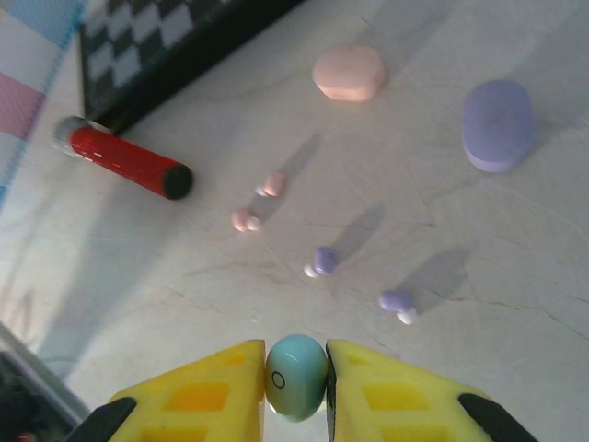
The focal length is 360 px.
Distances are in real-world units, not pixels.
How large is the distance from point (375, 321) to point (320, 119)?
18.0cm

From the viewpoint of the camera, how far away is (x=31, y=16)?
0.589 m

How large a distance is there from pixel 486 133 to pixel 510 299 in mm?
107

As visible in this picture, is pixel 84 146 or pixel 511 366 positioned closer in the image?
pixel 511 366

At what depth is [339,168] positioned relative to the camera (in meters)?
0.304

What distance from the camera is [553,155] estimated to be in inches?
9.19

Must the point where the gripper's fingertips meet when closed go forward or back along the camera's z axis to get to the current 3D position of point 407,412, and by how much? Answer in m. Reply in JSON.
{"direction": "back", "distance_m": 0.035}

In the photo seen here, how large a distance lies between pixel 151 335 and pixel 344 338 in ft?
0.659

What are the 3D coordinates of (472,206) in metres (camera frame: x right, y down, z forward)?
(0.126, -0.011, 0.249)

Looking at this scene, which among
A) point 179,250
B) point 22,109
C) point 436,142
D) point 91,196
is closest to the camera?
point 436,142

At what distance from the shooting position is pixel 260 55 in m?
0.379

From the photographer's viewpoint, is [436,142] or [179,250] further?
[179,250]

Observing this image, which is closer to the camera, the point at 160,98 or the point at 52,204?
the point at 160,98

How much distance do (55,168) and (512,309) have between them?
0.574 metres

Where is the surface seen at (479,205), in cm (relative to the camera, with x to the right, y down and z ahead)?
(13.0, -1.1, 24.7)

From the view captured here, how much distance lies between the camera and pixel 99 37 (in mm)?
463

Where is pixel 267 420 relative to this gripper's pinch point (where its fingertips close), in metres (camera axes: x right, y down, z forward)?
(-0.019, 0.120, 0.188)

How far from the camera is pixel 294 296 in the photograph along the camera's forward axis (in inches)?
11.63

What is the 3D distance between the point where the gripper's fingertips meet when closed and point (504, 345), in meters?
0.188

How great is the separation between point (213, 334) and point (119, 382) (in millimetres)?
127

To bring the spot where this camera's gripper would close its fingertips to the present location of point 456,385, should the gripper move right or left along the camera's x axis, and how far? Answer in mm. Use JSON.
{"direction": "right", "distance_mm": 30}

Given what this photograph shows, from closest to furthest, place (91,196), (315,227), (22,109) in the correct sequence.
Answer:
1. (315,227)
2. (91,196)
3. (22,109)

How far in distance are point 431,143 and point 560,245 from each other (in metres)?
0.109

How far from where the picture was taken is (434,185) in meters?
0.264

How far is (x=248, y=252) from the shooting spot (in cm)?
32.6

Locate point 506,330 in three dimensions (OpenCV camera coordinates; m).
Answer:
(0.135, 0.067, 0.223)

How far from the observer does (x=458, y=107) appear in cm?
27.0
